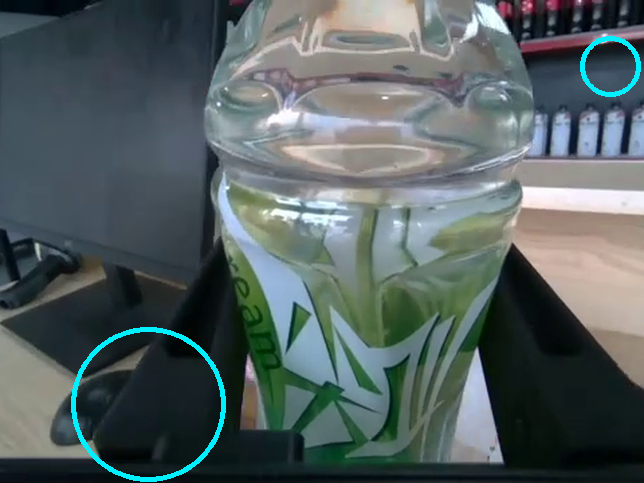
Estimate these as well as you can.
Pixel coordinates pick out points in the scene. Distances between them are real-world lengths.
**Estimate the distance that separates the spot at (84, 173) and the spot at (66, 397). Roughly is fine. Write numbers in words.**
two hundred forty-five millimetres

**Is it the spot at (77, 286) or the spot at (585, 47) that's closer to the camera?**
the spot at (77, 286)

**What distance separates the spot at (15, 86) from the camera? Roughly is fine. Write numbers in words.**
six hundred thirty-four millimetres

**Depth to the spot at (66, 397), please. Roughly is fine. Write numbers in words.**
four hundred twenty-nine millimetres

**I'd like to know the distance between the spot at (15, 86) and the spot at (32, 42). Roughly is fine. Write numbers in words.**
eighty-two millimetres

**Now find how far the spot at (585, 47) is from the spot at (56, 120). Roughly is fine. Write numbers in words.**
one thousand seven hundred ninety millimetres

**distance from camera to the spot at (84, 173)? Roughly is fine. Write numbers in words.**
five hundred ten millimetres

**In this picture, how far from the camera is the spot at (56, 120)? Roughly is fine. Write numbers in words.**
five hundred fifty-two millimetres

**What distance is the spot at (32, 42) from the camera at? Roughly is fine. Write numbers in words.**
five hundred ninety-one millimetres

